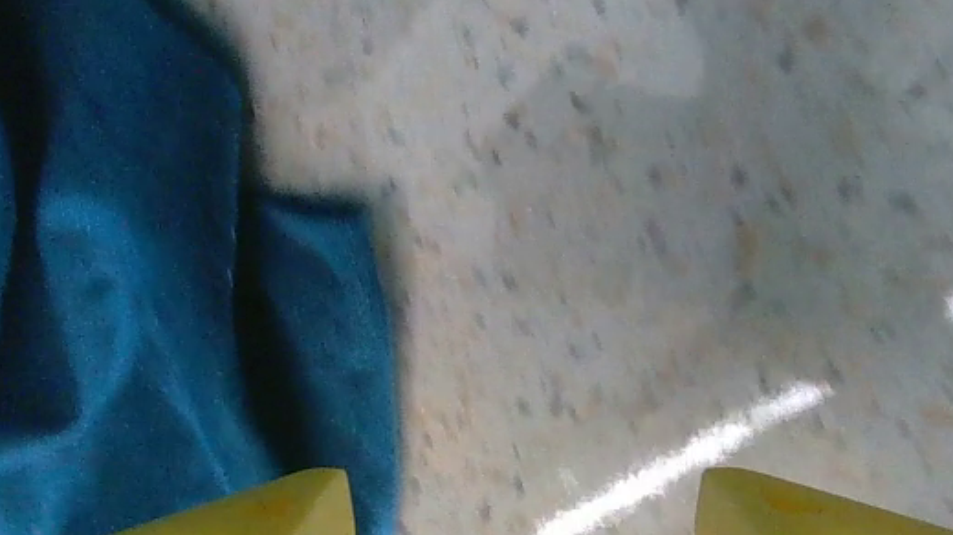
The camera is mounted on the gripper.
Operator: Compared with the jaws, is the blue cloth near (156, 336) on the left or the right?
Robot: left
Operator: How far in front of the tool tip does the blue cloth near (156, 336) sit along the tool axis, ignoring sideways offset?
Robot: ~37 mm
